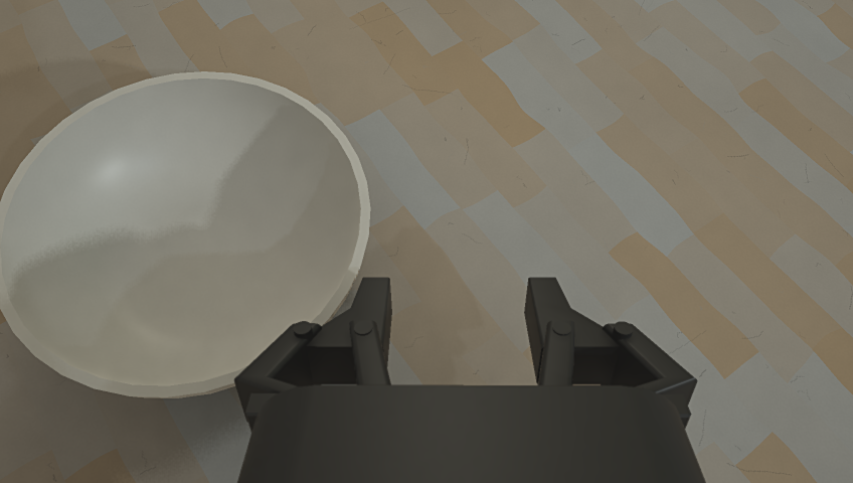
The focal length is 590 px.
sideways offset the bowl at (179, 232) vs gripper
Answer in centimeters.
left 9.7 centimeters
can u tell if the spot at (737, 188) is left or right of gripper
right
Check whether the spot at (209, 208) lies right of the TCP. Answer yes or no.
no
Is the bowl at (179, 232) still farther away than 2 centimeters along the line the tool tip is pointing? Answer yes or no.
yes
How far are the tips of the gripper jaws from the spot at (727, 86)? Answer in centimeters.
about 17.9 centimeters
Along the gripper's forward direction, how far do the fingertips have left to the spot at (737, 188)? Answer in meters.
about 0.080 meters
